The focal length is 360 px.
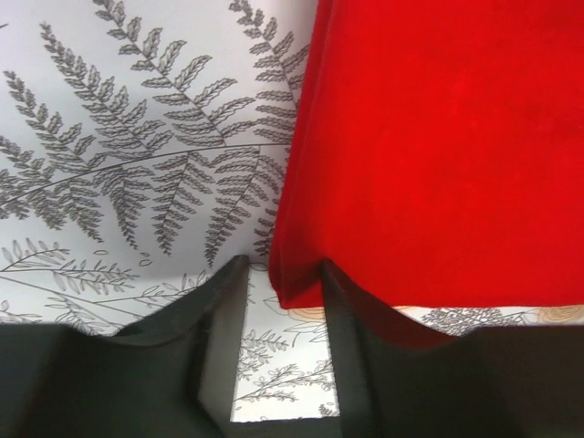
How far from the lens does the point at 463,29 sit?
9.9 centimetres

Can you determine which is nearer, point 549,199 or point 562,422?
point 562,422

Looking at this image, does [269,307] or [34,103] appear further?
[269,307]

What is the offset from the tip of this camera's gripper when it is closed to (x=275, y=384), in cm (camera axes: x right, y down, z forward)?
(-0.4, 7.5, 5.6)

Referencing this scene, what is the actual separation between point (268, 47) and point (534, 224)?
122mm

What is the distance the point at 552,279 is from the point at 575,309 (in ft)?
0.22

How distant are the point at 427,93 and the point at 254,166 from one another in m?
0.06

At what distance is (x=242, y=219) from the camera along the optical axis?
13.9 centimetres

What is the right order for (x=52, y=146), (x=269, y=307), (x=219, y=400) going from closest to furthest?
(x=219, y=400) → (x=52, y=146) → (x=269, y=307)

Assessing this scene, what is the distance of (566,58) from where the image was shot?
106 millimetres

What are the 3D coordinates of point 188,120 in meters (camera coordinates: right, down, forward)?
(-0.031, -0.033, 0.115)

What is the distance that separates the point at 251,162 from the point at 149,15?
5.3cm

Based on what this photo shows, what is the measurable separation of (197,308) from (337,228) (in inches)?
2.45

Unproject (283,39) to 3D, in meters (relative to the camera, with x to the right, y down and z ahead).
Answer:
(0.000, -0.054, 0.105)

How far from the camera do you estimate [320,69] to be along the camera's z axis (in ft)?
0.34

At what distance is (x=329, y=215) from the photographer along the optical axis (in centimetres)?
12.8

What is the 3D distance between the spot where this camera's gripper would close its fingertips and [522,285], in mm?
109

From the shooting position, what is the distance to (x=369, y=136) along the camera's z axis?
0.375 feet

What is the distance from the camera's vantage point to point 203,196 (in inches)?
5.16

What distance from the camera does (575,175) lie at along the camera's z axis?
131 millimetres

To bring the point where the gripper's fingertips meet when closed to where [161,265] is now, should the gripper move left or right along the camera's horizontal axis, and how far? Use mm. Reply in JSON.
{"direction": "left", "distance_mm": 49}

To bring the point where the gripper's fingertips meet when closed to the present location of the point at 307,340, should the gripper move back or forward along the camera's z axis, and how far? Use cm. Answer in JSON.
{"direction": "forward", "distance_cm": 3.7}

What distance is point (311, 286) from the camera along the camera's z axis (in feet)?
0.49

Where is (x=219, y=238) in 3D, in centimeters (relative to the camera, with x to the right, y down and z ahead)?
(-2.6, 0.6, 14.3)

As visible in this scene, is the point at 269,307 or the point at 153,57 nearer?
the point at 153,57

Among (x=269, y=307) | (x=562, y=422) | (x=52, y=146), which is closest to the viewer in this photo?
(x=562, y=422)

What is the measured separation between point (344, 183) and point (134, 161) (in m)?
0.07
